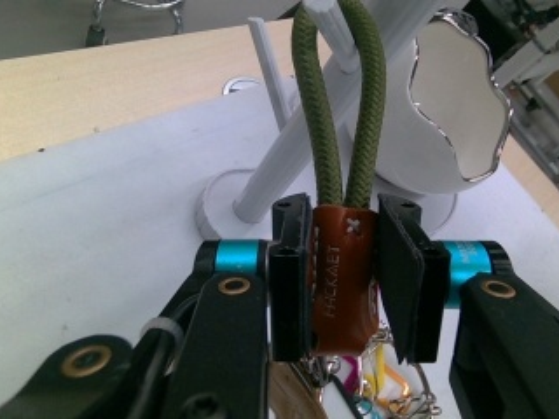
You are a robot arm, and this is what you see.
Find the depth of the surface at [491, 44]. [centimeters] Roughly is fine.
About 165 cm.
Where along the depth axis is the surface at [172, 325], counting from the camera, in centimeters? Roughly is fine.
Looks like 7 cm.
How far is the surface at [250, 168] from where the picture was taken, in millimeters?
Maybe 247 mm.
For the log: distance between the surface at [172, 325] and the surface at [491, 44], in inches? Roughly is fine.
Around 79 in, point to point.
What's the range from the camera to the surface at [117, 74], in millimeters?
About 279 mm from the camera.
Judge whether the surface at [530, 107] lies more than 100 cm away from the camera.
yes
